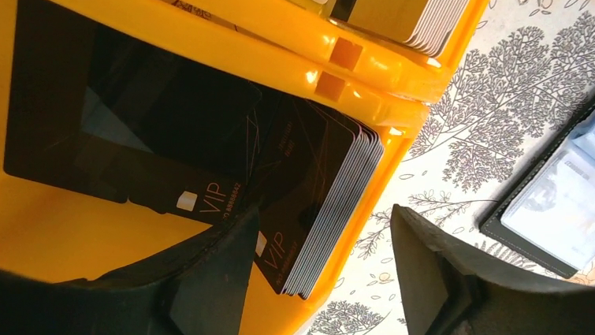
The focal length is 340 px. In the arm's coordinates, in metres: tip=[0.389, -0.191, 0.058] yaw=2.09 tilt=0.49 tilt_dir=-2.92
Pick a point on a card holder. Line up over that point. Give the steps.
Card holder: at (491, 227)
Going straight down, the gripper lands at: (326, 214)
Gap right in the image ≈ 0.114 m
Gap up in the image ≈ -0.044 m
Image right, in the arm's axes = (cos(yaw), sin(yaw)) = (cos(2.09), sin(2.09)) = (-0.496, 0.868)
Image up, in the arm's axes = (-sin(yaw), cos(yaw)) = (-0.868, -0.496)
Move = gap right · image right + gap up · image up = 0.114 · (-0.496, 0.868) + (-0.044) · (-0.868, -0.496) = (-0.018, 0.121) m
Goal = tip + move = (0.389, -0.191) + (-0.018, 0.121) = (0.371, -0.070) m
Distance to move = √((-0.018)² + 0.121²) = 0.122 m
Lined up before moving (within 0.02 m)? 0.122 ≥ 0.02, so no
